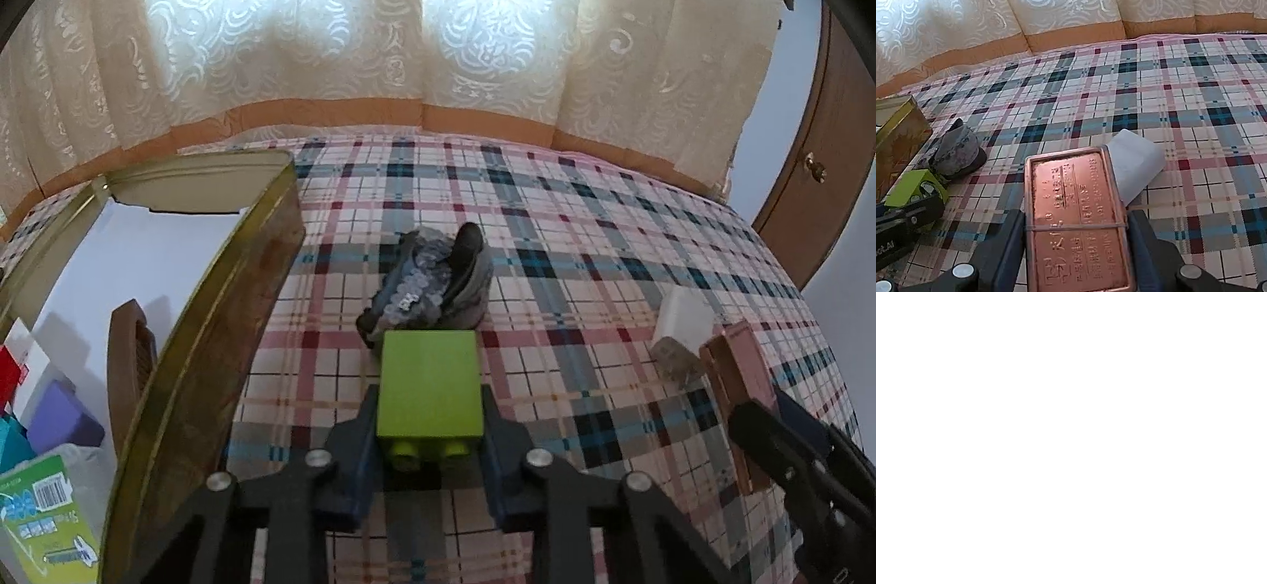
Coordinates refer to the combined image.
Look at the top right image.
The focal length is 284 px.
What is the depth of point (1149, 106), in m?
0.247
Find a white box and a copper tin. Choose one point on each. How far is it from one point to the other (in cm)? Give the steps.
White box: pixel (1138, 162), depth ≈ 16.9 cm
Copper tin: pixel (1077, 227), depth ≈ 11.0 cm
Offset across the image ≈ 4.4 cm
Depth offset = 16.9 - 11.0 = 5.9 cm
Total distance = √(offset across the image² + depth offset²) = √(4.4² + 5.9²) = 7.4 cm
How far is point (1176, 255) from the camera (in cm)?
8.2
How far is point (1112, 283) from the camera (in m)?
0.092
